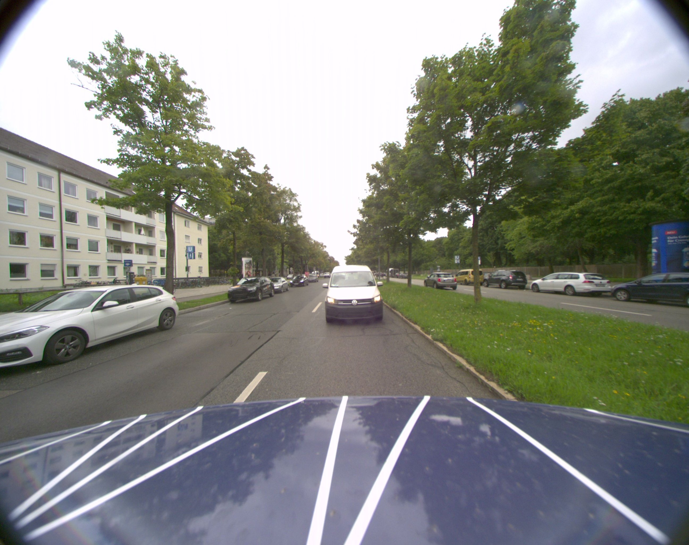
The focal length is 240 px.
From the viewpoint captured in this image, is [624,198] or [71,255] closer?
[624,198]

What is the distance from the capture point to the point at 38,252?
75.4ft

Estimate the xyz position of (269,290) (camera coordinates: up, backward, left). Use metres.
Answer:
(-1.08, -16.74, 5.30)

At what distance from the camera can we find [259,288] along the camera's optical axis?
14.7 m

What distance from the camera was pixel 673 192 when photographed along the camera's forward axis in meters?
15.1

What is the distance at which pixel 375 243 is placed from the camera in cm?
2562

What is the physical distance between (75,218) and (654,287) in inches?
1999

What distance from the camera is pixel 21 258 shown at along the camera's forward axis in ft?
71.5

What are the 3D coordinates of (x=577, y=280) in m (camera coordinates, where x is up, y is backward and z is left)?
(-0.30, -14.75, -14.11)

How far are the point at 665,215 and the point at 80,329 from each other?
2834 centimetres

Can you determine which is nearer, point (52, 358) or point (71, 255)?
point (52, 358)

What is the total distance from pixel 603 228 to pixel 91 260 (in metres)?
49.0

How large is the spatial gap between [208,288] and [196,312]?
15.3 meters

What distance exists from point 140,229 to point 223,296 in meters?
31.5

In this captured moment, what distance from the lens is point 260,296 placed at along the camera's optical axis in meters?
15.0

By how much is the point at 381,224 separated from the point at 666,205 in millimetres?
21572

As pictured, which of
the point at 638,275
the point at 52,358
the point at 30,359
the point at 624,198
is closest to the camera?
the point at 30,359

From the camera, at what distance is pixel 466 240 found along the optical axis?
70939 millimetres

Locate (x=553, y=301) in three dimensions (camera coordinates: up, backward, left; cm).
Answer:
(-135, -1230, -1057)

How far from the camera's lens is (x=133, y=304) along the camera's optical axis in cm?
645

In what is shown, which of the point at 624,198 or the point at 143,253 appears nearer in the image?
the point at 624,198

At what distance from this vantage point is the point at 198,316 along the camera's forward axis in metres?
10.6

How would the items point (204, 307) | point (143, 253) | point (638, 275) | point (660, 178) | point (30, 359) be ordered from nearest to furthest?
point (30, 359), point (204, 307), point (660, 178), point (638, 275), point (143, 253)
